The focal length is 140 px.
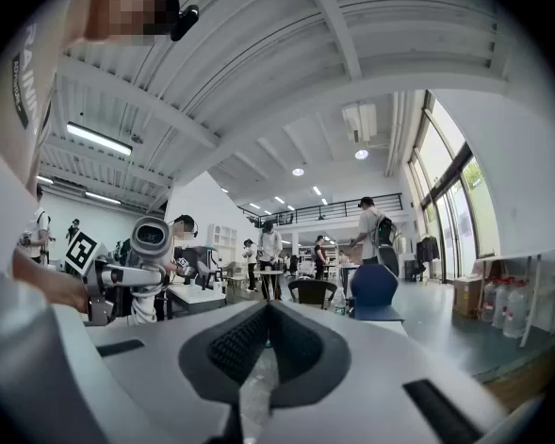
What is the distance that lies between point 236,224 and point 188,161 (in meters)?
3.00

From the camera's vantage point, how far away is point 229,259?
4.56 m

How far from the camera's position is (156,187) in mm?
3169

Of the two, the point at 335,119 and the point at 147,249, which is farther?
the point at 335,119

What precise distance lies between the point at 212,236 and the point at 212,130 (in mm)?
3012

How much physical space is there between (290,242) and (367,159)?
5.94 metres

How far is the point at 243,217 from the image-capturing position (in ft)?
17.95

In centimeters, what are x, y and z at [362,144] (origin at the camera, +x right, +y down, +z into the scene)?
(369.6, -339.6, 534.1)

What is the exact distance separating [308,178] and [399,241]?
5.61 meters

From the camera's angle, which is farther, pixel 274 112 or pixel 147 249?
pixel 274 112

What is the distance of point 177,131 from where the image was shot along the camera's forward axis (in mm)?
1684

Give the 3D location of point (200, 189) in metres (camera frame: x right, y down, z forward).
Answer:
(-2.292, -0.980, 3.877)

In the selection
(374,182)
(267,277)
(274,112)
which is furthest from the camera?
(374,182)

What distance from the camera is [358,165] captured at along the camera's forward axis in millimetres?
6493

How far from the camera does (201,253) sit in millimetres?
2530

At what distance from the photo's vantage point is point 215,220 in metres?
4.29

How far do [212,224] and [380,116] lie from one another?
22.718 feet

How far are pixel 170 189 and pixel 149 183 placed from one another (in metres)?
0.84

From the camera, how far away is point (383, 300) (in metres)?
1.05

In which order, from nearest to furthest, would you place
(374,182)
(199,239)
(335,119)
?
(199,239), (335,119), (374,182)

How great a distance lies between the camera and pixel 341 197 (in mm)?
6893

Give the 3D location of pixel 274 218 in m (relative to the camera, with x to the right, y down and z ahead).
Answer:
(-0.168, -0.230, 8.622)
